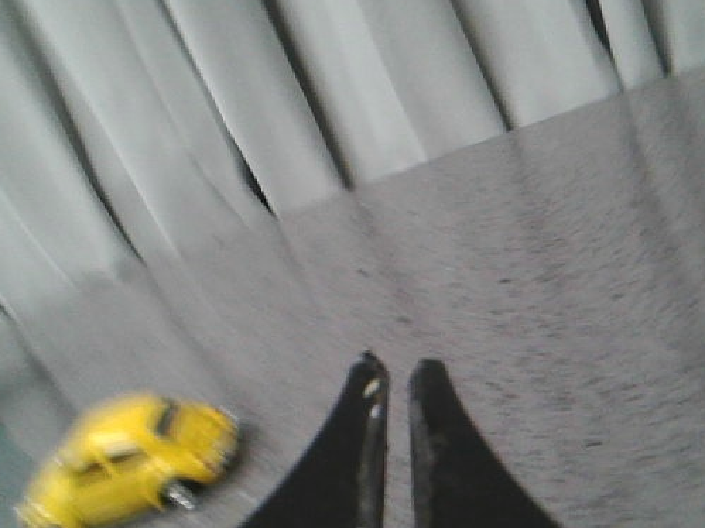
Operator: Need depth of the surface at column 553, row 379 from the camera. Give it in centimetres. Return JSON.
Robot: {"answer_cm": 28.3}
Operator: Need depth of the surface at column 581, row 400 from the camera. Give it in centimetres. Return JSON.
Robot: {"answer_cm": 26.4}
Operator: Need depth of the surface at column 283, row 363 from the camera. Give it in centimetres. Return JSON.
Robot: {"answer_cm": 40.3}
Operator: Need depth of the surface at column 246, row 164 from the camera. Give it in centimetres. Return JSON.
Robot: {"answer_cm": 66.4}
